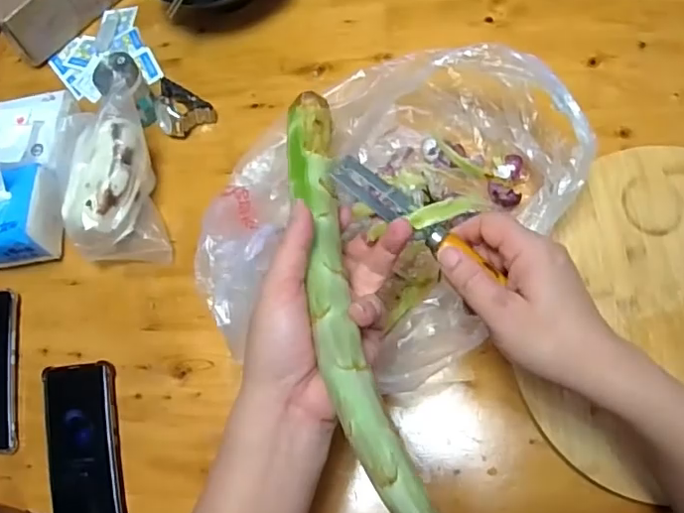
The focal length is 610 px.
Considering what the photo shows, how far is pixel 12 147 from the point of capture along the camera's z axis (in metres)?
0.571

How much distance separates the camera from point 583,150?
427 millimetres

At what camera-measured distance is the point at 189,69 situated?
638 mm

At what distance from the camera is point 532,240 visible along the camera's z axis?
367mm

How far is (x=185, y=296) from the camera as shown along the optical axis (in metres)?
0.547

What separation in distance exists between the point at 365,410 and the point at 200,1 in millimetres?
534

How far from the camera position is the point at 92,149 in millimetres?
539

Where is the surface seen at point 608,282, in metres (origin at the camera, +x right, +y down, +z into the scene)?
(0.227, 0.024, 0.487)

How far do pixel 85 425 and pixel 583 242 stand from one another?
47.1 cm

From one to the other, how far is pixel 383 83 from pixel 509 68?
4.44 inches

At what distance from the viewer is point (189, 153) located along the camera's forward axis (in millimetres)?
606

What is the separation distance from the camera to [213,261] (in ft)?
1.495

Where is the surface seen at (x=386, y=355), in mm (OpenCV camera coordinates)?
(33, 75, 456)

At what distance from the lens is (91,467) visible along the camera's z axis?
489mm

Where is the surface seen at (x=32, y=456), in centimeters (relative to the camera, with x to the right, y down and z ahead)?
(-29.5, 19.2, 50.7)
